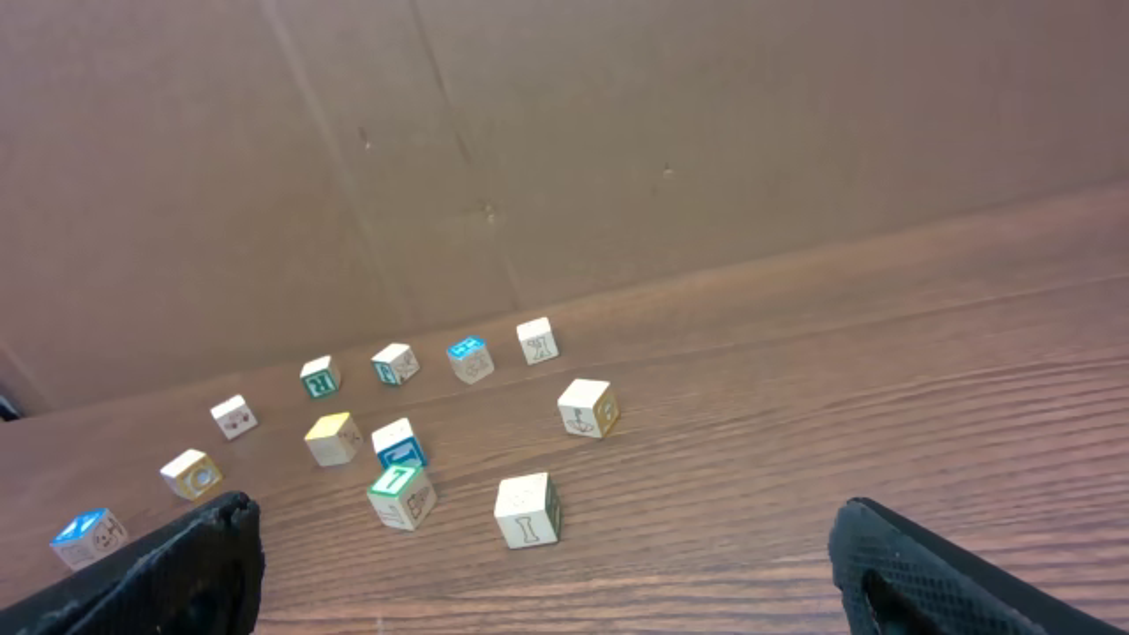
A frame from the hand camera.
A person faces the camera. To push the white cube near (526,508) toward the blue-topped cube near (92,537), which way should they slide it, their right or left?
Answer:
Right.
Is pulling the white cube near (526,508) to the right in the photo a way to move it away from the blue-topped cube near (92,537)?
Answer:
Yes.
